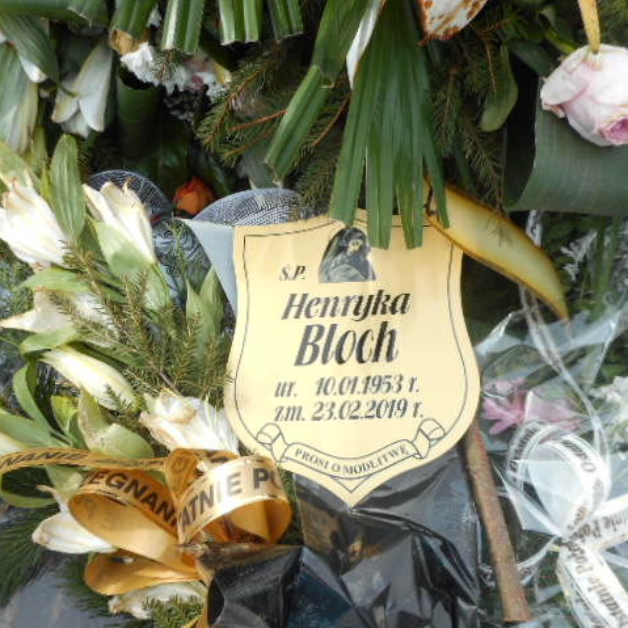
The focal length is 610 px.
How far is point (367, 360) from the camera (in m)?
0.494
